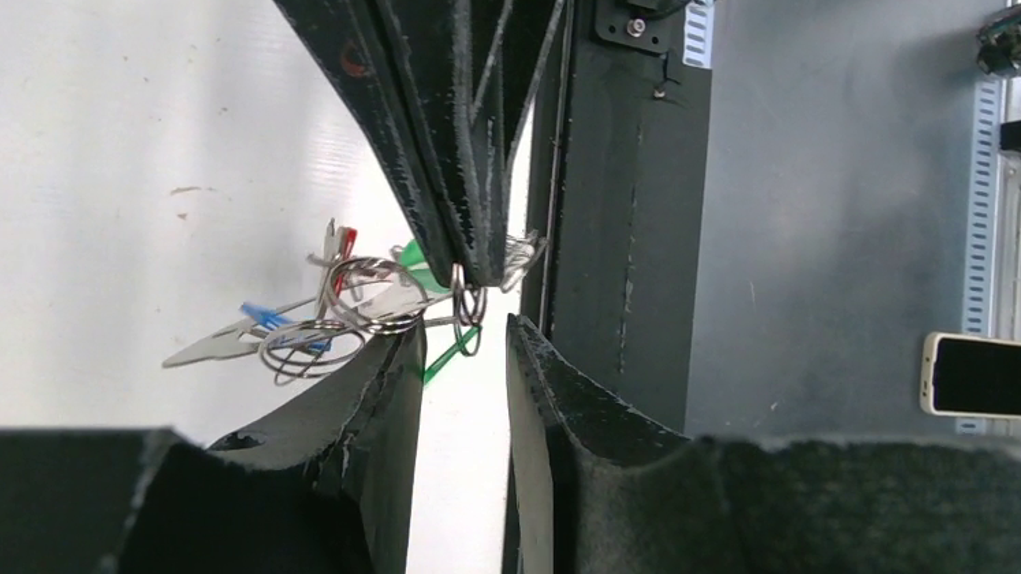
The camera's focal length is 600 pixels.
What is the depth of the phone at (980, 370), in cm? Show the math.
Actual size ≈ 7.9 cm
Edge pixels: (977, 416), (984, 337)
Size in the image = √((984 − 977)² + (416 − 337)²) = 79 px
Distance = focal length × actual size / size in the image = 600 × 7.9 / 79 = 60.0 cm
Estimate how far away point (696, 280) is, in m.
0.493
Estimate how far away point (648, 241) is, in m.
0.476
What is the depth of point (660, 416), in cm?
47.9
